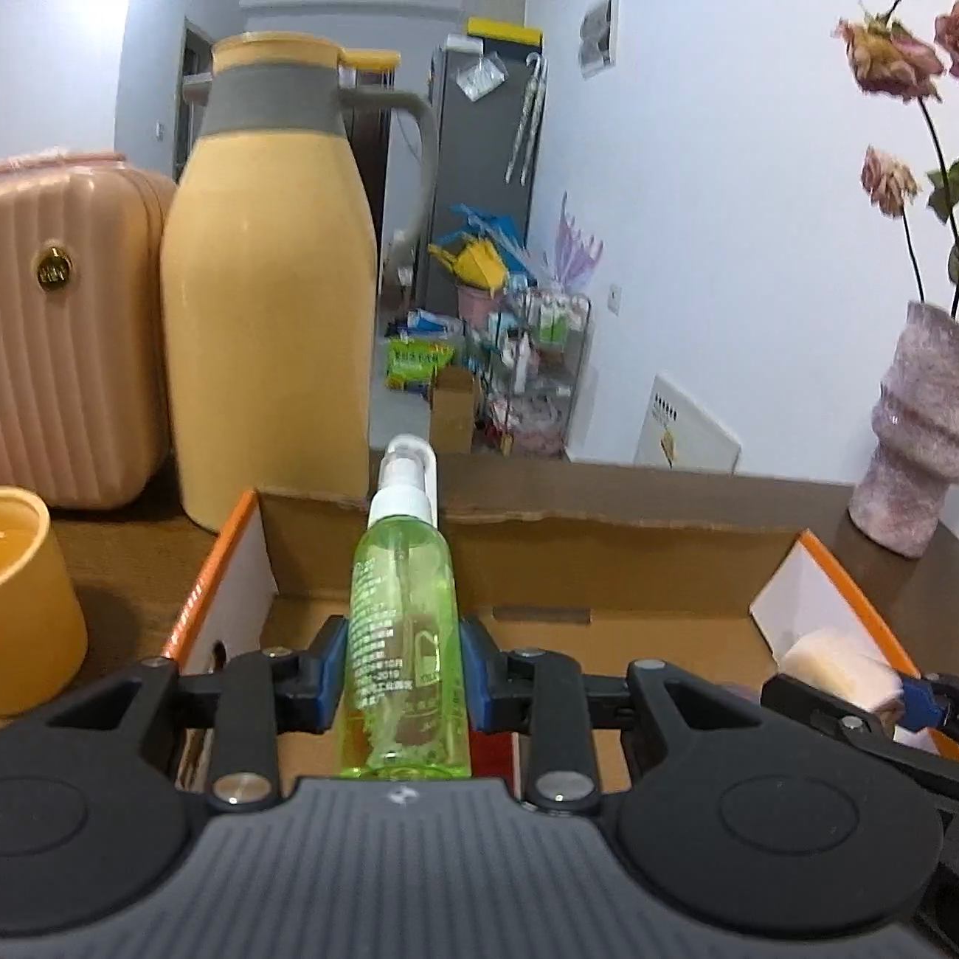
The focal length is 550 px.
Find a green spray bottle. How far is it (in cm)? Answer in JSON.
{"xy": [401, 724], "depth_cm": 11.3}
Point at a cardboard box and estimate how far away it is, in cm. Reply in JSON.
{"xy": [709, 600], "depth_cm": 30.3}
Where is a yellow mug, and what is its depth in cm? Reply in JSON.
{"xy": [16, 647], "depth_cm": 19.7}
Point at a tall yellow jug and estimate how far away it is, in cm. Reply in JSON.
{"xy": [270, 261], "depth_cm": 27.5}
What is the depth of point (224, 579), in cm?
22.4
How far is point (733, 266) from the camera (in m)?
0.99
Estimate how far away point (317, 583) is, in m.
0.30
